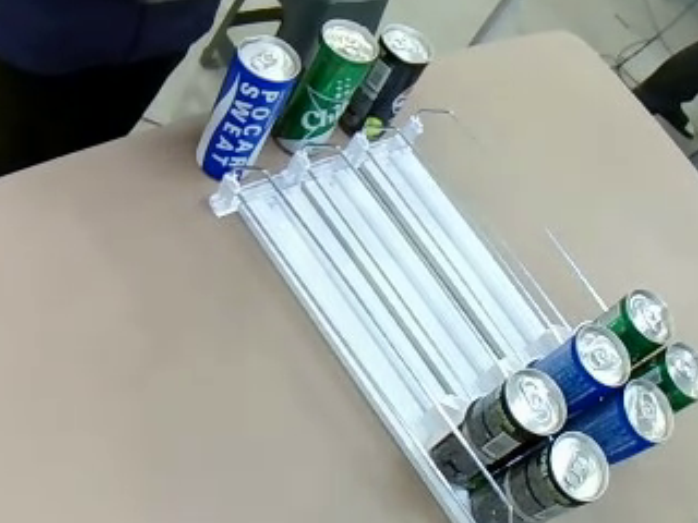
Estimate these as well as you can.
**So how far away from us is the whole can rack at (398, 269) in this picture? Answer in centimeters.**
71.2 cm.

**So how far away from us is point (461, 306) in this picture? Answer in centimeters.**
72.2 cm.

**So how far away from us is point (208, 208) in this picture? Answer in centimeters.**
67.2 cm.

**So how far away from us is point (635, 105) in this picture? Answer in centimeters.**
108.6 cm.

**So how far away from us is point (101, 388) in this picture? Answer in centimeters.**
54.7 cm.

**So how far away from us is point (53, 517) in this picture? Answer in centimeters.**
48.3 cm.

